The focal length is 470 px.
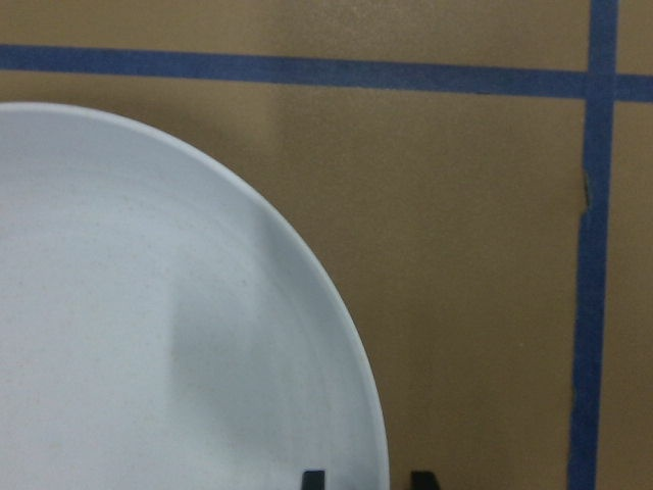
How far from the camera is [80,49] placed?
0.178 m

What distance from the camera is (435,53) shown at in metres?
0.172

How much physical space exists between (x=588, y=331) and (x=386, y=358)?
71 mm

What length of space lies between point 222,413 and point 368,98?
12.4 centimetres

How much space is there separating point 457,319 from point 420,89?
0.084 meters

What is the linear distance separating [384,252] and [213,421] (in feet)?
0.275

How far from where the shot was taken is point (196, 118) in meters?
0.175

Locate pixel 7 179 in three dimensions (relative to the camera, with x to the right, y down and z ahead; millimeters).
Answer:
(-110, -22, 162)

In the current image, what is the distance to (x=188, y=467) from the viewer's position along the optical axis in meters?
0.164

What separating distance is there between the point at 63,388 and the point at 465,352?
0.144 metres

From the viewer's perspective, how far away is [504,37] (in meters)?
0.171

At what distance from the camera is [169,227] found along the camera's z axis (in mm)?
163

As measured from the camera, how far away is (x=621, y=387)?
16.3cm

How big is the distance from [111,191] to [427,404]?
5.21 inches

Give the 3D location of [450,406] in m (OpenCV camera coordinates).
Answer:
(0.043, 0.057, 0.165)

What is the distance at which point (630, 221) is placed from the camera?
0.166 meters

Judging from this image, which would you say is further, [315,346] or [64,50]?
[64,50]

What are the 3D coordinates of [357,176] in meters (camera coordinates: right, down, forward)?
(0.011, -0.024, 0.171)

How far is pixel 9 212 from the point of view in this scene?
0.167m

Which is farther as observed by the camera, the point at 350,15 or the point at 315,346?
the point at 350,15
